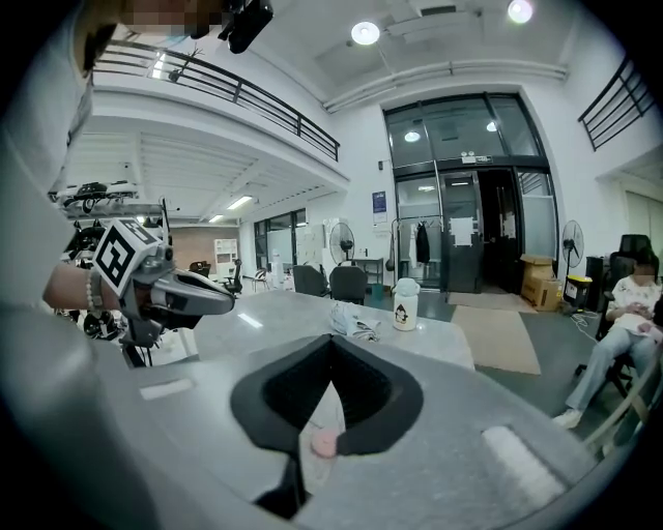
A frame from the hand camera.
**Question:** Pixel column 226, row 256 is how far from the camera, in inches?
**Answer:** Approximately 190.1 in.

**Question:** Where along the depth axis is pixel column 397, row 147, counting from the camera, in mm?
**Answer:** Approximately 3022 mm.

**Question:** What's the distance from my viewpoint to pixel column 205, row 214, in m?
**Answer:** Approximately 4.317 m.

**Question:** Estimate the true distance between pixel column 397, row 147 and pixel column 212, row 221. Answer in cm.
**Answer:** Approximately 609.7 cm.

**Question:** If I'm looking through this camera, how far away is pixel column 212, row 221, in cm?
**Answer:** Approximately 465.8 cm.

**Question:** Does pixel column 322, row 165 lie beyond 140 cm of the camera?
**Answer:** Yes.

